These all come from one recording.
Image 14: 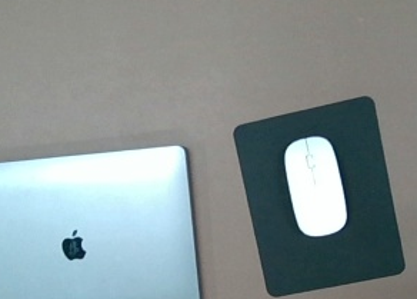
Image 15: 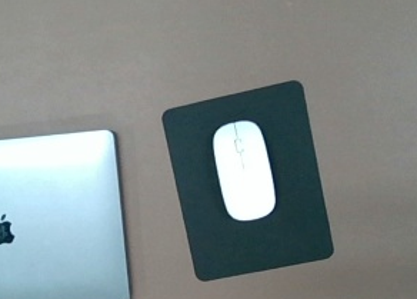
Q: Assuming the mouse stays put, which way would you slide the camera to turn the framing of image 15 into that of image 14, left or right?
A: left
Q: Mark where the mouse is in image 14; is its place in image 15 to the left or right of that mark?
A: left
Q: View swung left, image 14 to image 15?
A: no
